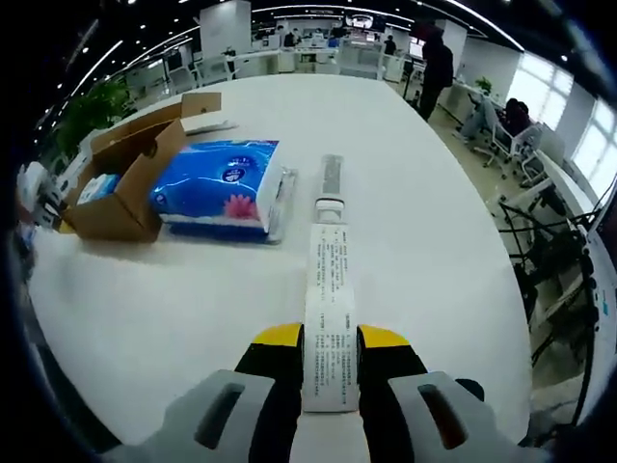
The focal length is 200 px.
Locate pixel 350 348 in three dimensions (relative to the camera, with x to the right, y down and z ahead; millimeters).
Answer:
(13, 56, 89)

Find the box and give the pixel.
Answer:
[126, 177]

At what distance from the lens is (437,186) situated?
27.4 cm

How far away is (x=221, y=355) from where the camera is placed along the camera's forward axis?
5.37 inches

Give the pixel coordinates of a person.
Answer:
[436, 63]

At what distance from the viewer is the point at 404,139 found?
35.3 centimetres

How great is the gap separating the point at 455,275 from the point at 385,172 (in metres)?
0.174

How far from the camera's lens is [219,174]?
0.160 m

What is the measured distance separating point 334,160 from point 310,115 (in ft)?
0.784

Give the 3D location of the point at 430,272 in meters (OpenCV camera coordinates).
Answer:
(0.112, 0.039, 0.191)

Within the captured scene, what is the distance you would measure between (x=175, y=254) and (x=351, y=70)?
7.388 ft

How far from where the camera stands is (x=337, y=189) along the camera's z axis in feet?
0.659

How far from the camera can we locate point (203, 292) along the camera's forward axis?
0.167m

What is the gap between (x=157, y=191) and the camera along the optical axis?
0.494ft

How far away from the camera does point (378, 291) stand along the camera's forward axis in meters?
0.179

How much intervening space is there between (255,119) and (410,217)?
372 millimetres

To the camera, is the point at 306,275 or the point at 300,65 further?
the point at 300,65

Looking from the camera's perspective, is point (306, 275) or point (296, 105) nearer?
point (306, 275)
